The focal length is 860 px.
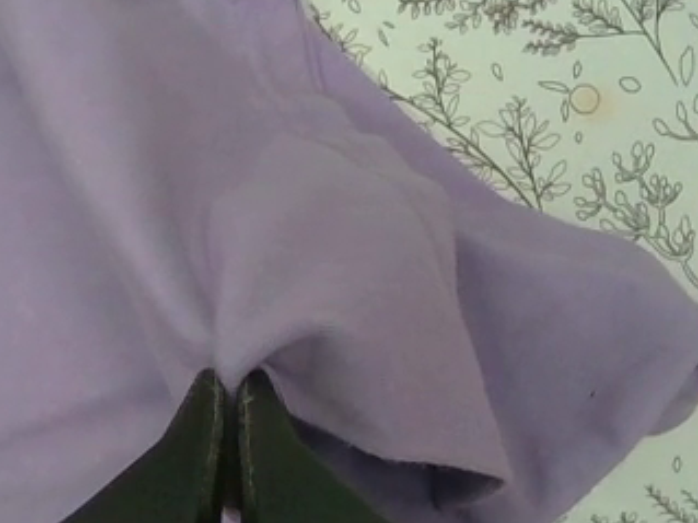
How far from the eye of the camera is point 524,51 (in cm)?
27.8

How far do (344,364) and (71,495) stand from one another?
16.8cm

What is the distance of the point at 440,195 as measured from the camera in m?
0.262

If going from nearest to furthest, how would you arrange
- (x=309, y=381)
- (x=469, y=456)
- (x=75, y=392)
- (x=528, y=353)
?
1. (x=309, y=381)
2. (x=469, y=456)
3. (x=528, y=353)
4. (x=75, y=392)

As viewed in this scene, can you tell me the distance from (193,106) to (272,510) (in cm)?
18.4

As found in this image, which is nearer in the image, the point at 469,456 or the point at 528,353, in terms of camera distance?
the point at 469,456

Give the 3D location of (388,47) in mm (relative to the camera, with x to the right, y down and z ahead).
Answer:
(12, -69, 280)

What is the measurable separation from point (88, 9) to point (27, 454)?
15.2 cm

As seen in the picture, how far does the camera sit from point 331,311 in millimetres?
155

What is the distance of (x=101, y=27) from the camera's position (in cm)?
24.8

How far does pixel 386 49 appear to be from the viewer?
0.920 feet

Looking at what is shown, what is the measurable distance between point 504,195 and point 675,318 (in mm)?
61

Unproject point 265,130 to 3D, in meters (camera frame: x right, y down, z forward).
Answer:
(-0.025, -0.039, 0.254)

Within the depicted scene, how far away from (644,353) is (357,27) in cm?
13.3

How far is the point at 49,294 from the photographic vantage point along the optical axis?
0.945ft

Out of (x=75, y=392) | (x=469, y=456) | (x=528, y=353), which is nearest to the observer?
(x=469, y=456)

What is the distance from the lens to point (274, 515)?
0.084 metres

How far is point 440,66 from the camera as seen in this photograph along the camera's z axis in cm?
27.9

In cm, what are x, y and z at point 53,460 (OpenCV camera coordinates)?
(-10.3, 6.9, 28.7)

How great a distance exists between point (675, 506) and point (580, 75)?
136 millimetres

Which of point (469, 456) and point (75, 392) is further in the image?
point (75, 392)

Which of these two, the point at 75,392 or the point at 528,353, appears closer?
the point at 528,353

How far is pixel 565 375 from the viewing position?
0.262m
